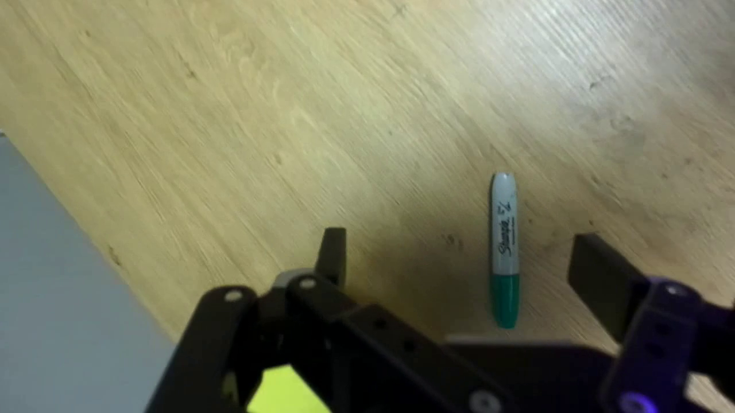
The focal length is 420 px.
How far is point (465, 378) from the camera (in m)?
0.074
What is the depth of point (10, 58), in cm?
47.8
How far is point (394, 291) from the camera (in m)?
0.398
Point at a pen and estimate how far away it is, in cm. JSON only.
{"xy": [503, 194], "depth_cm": 33.7}
